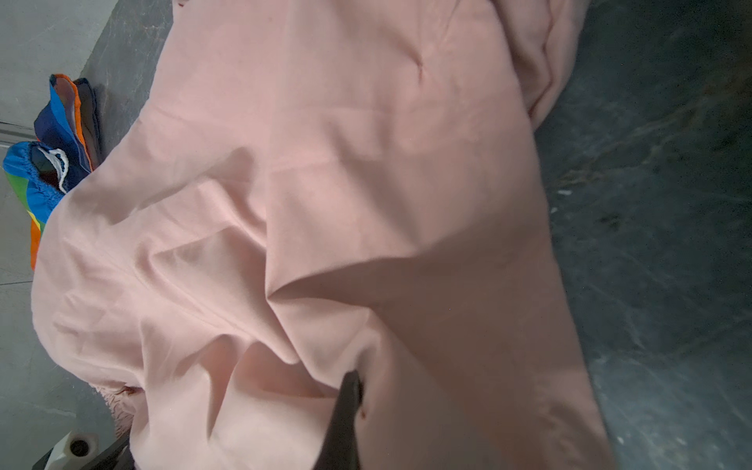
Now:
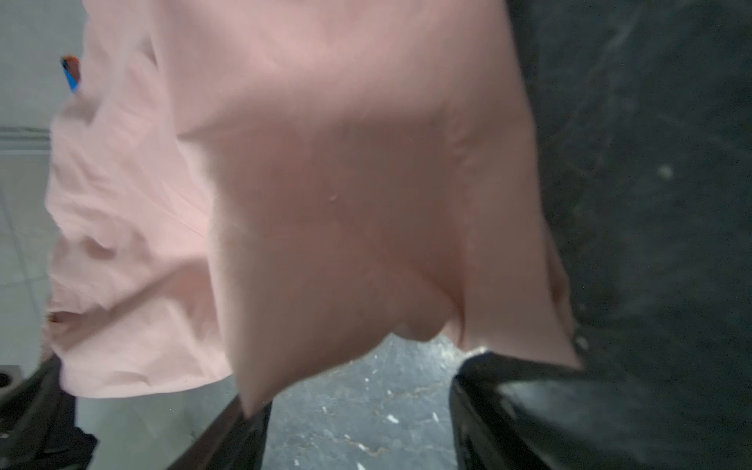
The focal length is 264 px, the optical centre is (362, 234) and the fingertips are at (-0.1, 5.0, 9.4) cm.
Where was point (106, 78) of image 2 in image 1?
[142, 179]
